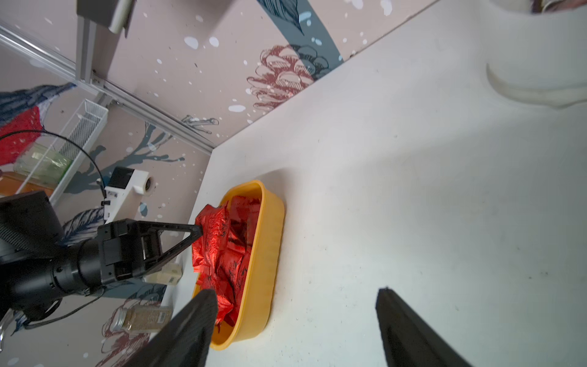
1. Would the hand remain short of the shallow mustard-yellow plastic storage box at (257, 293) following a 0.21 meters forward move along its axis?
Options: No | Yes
No
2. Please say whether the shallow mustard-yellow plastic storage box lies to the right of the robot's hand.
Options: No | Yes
No
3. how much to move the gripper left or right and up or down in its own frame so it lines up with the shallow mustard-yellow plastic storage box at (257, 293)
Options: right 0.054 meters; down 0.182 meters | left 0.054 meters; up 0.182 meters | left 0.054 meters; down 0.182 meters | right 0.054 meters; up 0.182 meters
left 0.054 meters; down 0.182 meters
